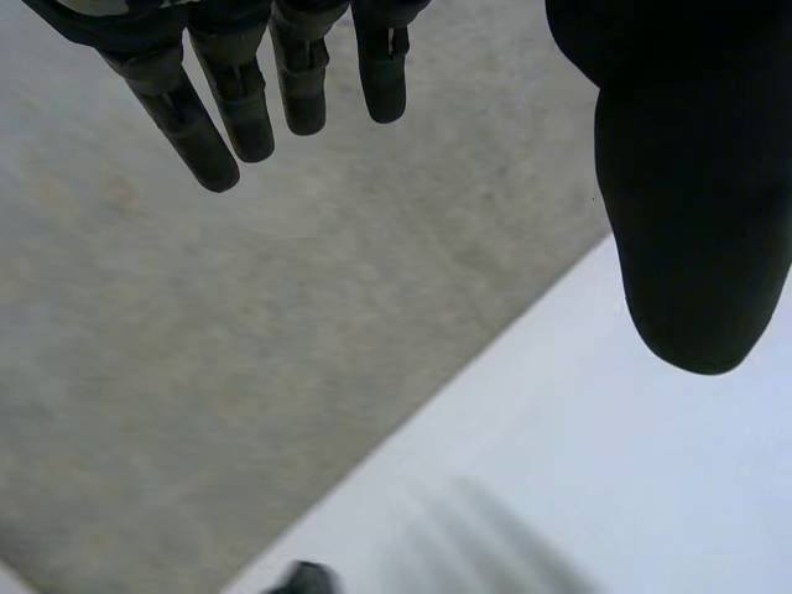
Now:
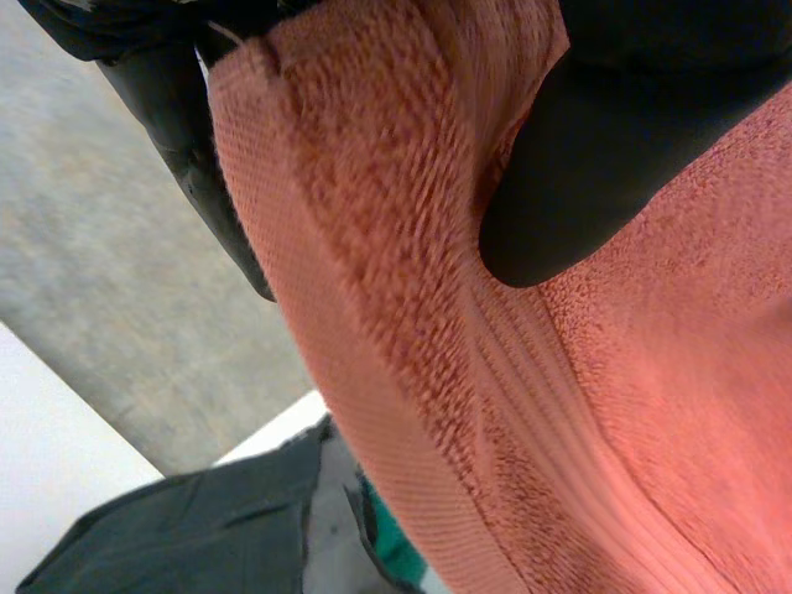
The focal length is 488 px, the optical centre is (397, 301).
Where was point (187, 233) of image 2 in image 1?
[135, 339]
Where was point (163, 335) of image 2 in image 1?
[110, 467]
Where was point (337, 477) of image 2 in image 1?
out of view
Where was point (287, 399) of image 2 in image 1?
[270, 533]
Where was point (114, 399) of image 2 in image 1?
[46, 557]
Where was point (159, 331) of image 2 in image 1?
[104, 461]
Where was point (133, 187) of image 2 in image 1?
[69, 292]
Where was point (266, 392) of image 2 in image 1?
[243, 528]
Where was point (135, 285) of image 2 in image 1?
[73, 407]
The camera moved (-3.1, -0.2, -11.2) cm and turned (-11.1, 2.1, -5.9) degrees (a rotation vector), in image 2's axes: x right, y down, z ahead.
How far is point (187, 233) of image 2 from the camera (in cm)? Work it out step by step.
Match in image 1: (135, 339)
Lens distortion: small
Without the rotation = (135, 339) rotated by (11.1, -2.1, 5.9) degrees = (111, 215)
Parallax in x = 111 - 187 = -76 px
Pixels from centre = 111 - 397 = -286 px
Depth = (focal length · move right - pixels from centre · move ahead) / parallax = (488 · (-3.1) - (-286) · (-11.2)) / (-76) = (-1512.8 - 3203.2) / (-76) = -4716 / (-76) = 62.1 cm
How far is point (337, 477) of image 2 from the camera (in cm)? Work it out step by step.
Match in image 1: out of view, so can't triangulate
Estimated depth ≈ 37.2 cm
